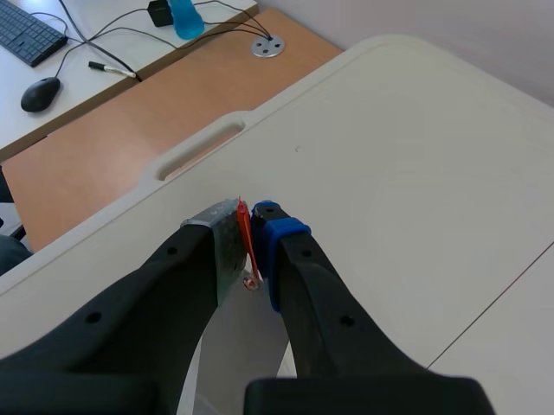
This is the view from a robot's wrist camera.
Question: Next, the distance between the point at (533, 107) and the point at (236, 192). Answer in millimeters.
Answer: Around 290 mm, point to point.

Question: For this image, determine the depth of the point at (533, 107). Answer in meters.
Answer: 0.315 m.

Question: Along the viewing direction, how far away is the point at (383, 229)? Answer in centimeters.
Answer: That's 27.4 cm.

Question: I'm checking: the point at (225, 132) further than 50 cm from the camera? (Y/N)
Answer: N.

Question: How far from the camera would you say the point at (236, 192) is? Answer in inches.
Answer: The point at (236, 192) sits about 12.1 in away.

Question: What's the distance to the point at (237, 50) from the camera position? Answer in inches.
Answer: Around 30.0 in.

